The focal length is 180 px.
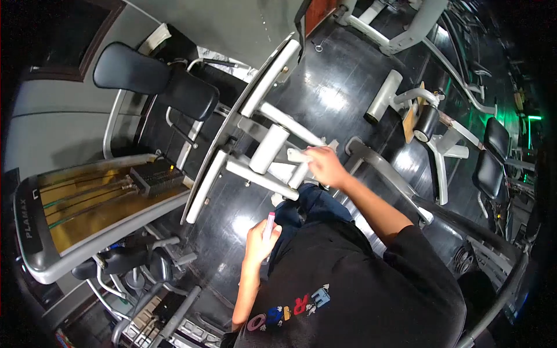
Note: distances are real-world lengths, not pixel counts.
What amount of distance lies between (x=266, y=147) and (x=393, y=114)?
1147 millimetres

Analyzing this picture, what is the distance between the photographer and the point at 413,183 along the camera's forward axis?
4.076 feet

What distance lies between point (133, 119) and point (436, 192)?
290.2 cm

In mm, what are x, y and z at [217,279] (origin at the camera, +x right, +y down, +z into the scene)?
(-643, 1054, 1652)

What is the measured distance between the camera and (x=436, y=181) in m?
1.120

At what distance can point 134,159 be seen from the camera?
3.674 feet

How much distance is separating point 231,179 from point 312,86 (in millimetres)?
975

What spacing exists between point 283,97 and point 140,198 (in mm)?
1196

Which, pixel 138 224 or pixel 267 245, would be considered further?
pixel 138 224

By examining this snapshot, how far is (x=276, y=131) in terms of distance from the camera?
49.0 cm

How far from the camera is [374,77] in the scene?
3.410 feet

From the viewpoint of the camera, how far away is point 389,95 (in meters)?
1.014

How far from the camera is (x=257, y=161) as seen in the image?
51.2 centimetres

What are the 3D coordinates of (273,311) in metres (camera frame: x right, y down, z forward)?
(-0.005, 0.208, 0.235)

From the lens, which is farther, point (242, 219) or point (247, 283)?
point (242, 219)

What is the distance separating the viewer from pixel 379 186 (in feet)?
3.848

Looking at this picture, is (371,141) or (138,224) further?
(371,141)

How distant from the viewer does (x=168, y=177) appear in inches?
46.46

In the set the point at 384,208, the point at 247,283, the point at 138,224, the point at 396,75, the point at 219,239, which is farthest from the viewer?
the point at 219,239

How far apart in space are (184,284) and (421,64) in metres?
3.410

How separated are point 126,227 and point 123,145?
3.422ft

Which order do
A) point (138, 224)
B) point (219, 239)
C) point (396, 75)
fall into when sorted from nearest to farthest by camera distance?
point (138, 224) < point (396, 75) < point (219, 239)

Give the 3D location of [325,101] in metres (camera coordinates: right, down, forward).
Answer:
(0.358, -0.599, 1.184)
